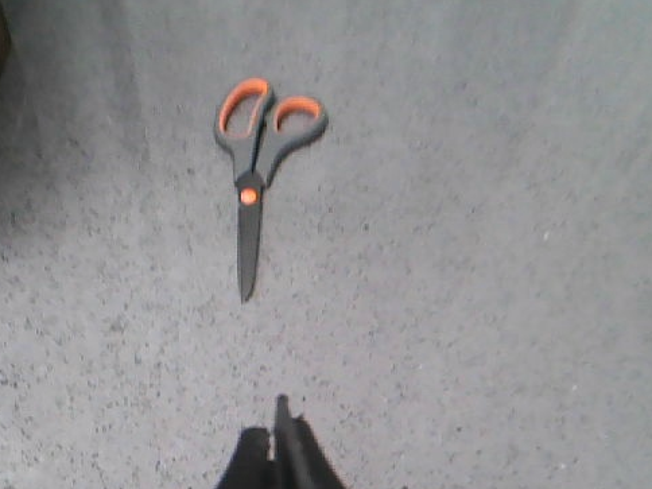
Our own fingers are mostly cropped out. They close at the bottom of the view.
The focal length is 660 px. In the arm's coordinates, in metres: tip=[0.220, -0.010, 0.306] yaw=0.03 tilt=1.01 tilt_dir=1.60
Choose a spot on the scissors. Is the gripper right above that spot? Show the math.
Scissors: pixel (257, 148)
Going straight down, the gripper lands: below the image
Offset right in the image ≈ -0.011 m
Offset up in the image ≈ 0.313 m
Image right, in the arm's axes = (cos(yaw), sin(yaw)) = (cos(0.03), sin(0.03)) = (1.000, 0.030)
Image up, in the arm's axes = (-sin(yaw), cos(yaw)) = (-0.030, 1.000)
Move = offset right × image right + offset up × image up = -0.011 × (1.000, 0.030) + 0.313 × (-0.030, 1.000) = (-0.020, 0.313) m
Target = tip + move = (0.220, -0.010) + (-0.020, 0.313) = (0.200, 0.303) m
Distance to move = √((-0.020)² + 0.313²) = 0.314 m
Lined up (within 0.02 m)? 0.314 ≥ 0.02, so no
